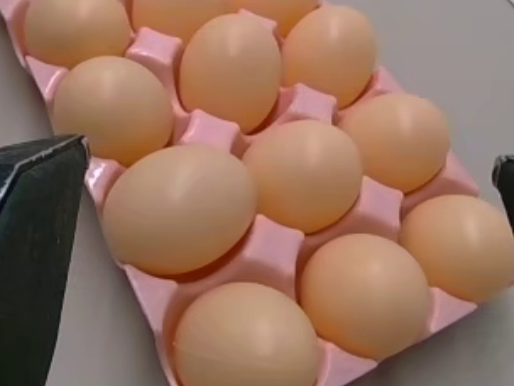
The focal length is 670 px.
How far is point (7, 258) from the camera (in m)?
0.068
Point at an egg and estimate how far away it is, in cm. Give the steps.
Position in the image: (247, 352)
Opposite edges: (175, 336), (320, 357)
Apparent size = √((320 − 175)² + (357 − 336)²) = 147 px
Physical size ≈ 4.2 cm
Distance = focal length × physical size / apparent size = 670 × 4.2 / 147 = 19.1 cm
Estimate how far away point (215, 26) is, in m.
0.257
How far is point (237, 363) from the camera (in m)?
0.182
